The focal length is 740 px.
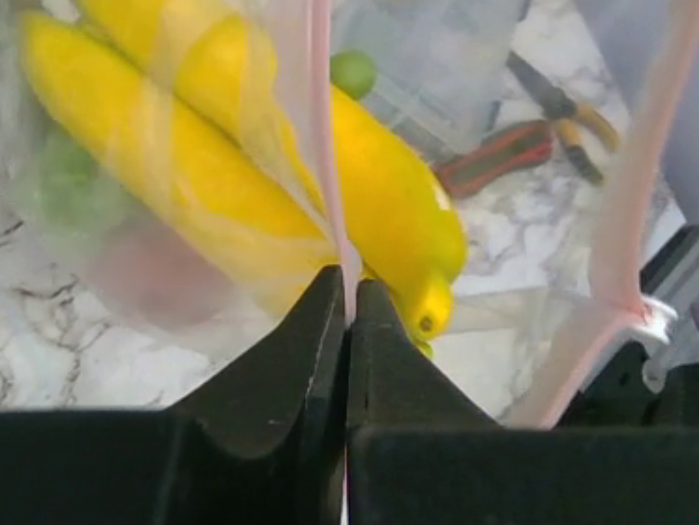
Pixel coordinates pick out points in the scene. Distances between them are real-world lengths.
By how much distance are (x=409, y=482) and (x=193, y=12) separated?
218 mm

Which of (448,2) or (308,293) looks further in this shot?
(448,2)

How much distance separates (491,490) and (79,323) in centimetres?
39.8

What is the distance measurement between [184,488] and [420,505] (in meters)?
0.015

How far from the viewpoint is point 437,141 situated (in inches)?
21.76

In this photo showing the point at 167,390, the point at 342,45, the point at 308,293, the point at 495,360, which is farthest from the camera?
the point at 495,360

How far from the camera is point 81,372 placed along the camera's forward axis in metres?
0.397

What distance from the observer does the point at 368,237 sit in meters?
0.201

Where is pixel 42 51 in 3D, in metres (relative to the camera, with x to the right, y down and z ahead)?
(-0.101, -0.069, 0.240)

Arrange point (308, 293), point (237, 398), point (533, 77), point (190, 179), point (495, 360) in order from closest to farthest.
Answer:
point (237, 398) < point (308, 293) < point (190, 179) < point (495, 360) < point (533, 77)

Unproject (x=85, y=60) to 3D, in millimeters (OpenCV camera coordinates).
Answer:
(-85, -65, 234)

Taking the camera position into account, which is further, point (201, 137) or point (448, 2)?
point (448, 2)

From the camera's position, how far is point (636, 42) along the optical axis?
0.717m

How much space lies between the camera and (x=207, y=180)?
0.217m

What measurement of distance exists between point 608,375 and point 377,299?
545 millimetres

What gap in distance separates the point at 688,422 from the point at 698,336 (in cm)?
24.8

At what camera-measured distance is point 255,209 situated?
0.692ft

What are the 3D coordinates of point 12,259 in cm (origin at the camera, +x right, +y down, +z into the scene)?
(-17.5, -0.2, 38.8)

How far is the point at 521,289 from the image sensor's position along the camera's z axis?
59.1 centimetres

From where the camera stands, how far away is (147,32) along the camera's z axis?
22.7 centimetres

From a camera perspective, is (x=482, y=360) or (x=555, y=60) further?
(x=555, y=60)

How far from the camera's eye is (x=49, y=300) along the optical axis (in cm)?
39.4
